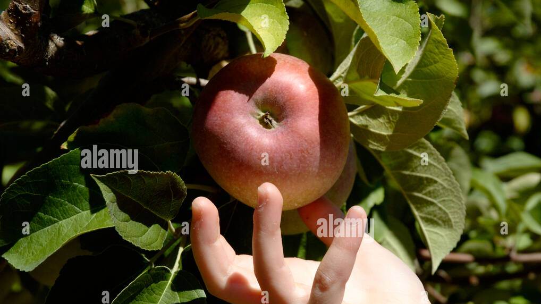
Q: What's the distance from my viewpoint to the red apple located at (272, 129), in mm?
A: 395 mm
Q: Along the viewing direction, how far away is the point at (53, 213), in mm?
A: 381 mm
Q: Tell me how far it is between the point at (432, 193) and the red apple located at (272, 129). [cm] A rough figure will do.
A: 13 cm
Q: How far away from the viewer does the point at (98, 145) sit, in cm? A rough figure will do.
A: 39 cm
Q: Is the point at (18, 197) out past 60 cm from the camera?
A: no
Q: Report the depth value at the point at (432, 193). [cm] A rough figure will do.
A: 49 cm
